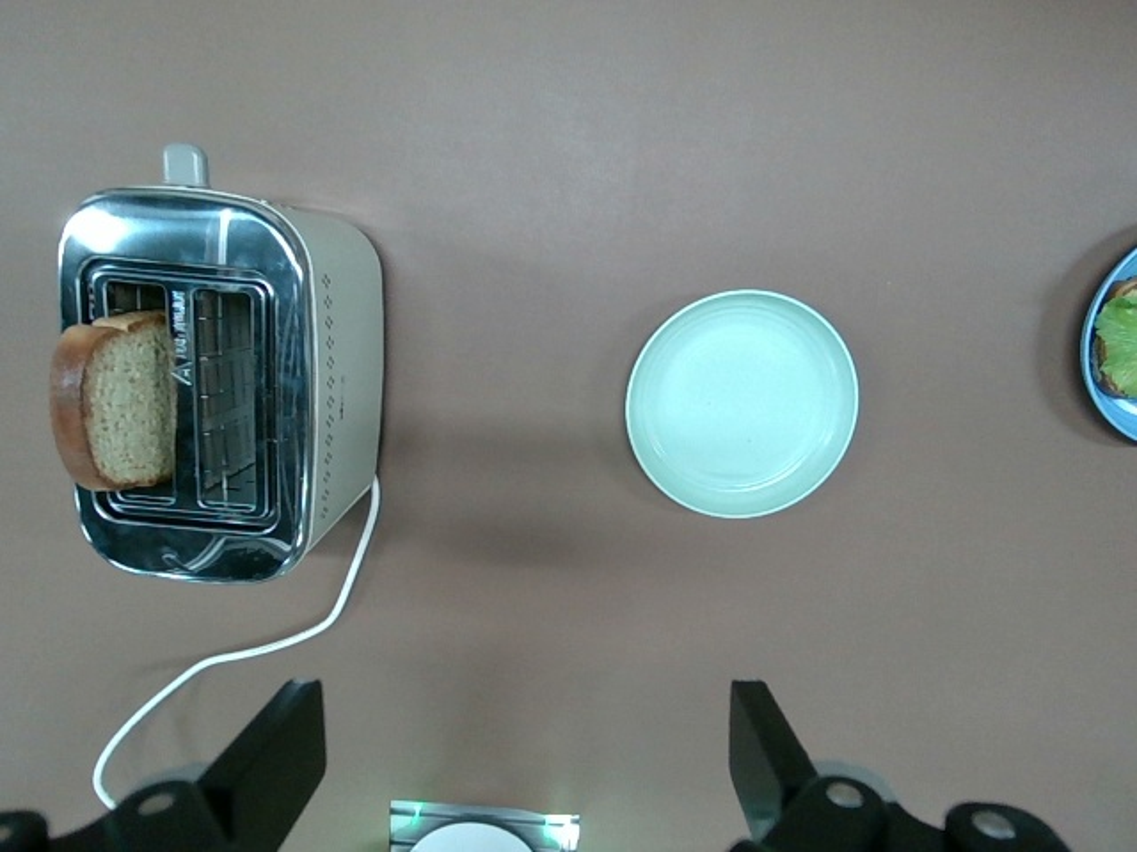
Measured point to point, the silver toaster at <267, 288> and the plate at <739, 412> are 0.390 metres apart.
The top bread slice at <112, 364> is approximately 0.076 metres in width.
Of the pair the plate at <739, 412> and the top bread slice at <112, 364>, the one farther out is the plate.
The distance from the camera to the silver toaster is 0.412 metres.
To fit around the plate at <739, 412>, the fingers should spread 0.200 metres.
